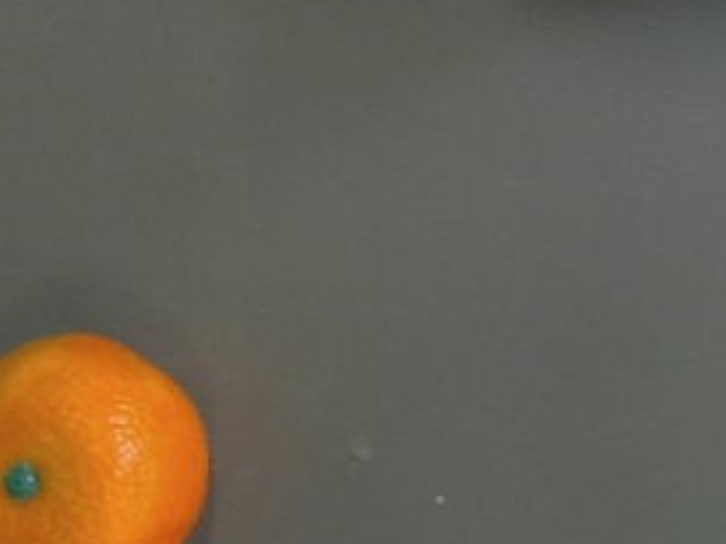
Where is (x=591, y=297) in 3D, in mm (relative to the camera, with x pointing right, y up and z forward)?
(66, -7, 353)

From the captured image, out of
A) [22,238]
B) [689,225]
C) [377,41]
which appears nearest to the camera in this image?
[689,225]

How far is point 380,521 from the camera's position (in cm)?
36.5

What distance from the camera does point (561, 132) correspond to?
1.172 ft

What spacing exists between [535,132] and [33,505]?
0.555ft

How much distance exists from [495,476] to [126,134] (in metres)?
0.152

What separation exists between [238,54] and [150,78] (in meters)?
0.028

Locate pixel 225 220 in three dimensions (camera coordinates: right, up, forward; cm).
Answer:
(-4.0, 1.6, 38.1)

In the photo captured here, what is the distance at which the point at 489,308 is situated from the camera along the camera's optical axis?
360 mm

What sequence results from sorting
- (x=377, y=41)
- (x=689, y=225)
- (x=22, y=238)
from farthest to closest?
(x=22, y=238) → (x=377, y=41) → (x=689, y=225)

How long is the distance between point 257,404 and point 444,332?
60mm

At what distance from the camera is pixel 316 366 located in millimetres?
372

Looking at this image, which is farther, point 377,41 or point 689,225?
point 377,41

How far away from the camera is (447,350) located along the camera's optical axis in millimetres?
363

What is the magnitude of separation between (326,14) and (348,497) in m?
0.144

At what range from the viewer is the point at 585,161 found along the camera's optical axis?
13.99 inches

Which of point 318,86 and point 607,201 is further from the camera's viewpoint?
point 318,86

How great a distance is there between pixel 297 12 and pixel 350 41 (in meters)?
0.019

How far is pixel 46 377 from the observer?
0.337 meters

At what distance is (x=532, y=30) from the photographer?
0.361 m

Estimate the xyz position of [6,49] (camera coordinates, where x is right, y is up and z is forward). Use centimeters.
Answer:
(-10.8, 6.9, 40.1)

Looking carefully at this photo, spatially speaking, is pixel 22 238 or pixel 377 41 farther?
pixel 22 238

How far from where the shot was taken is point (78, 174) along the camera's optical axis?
0.393 meters
